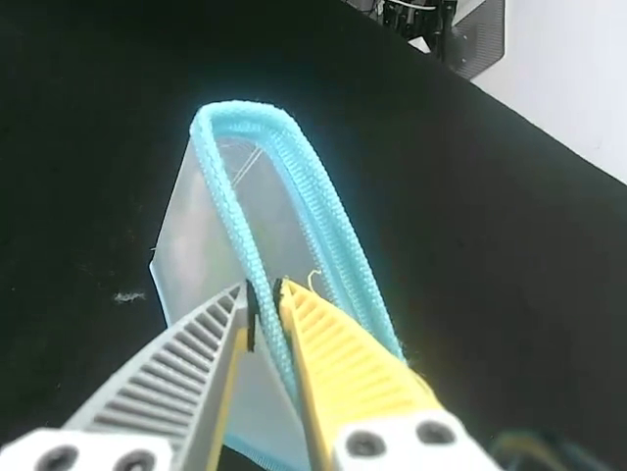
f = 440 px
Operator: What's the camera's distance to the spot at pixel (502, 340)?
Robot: I'd say 42.4 centimetres.
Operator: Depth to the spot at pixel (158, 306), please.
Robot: 30.4 centimetres from the camera.
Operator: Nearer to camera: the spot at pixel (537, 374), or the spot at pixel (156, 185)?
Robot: Going with the spot at pixel (156, 185).
